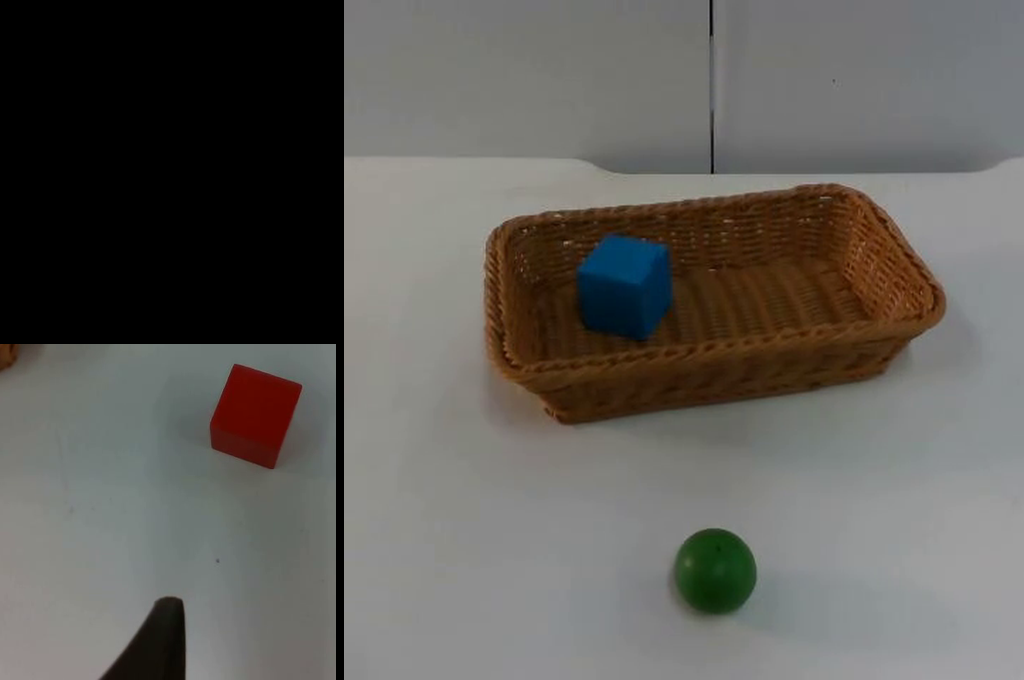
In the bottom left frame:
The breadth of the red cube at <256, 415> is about 5 cm.
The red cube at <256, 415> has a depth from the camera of 33 cm.
